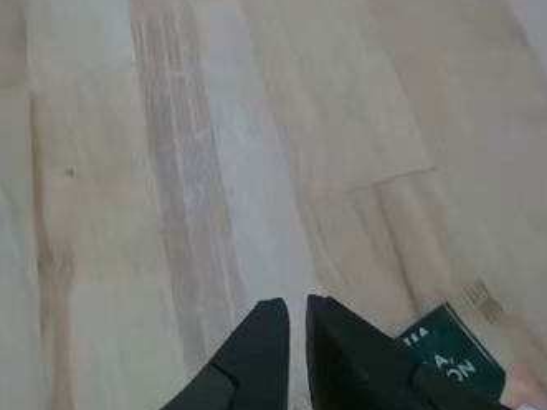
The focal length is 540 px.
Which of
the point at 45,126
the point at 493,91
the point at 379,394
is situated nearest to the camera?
the point at 379,394

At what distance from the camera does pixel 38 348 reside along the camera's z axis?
6.78 inches

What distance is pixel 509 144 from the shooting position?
17.9 cm

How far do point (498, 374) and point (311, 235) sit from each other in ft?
0.219

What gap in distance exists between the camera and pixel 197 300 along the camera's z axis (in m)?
0.172

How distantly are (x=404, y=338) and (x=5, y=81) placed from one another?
18.8 cm

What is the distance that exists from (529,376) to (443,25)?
0.124 meters

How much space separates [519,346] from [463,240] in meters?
0.034

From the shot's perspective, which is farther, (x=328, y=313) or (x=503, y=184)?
(x=503, y=184)

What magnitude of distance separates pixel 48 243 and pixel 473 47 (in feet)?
0.548

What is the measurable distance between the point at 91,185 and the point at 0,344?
0.063 metres

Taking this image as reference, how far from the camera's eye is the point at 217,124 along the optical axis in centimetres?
19.7

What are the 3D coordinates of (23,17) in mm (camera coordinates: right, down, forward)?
(-112, -84, 234)

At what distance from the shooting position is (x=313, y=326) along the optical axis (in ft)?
0.310

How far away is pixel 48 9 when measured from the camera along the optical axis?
235 millimetres

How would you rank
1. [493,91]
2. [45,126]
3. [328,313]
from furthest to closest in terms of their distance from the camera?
1. [45,126]
2. [493,91]
3. [328,313]

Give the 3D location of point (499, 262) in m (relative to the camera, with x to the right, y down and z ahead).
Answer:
(0.067, 0.017, 0.164)

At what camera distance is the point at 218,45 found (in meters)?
0.212

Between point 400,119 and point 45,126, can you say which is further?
point 45,126

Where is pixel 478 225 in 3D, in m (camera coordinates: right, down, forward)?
(0.063, 0.007, 0.169)

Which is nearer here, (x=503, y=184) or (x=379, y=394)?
(x=379, y=394)

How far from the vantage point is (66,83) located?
0.215 meters

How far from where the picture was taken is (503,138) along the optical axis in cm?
18.0
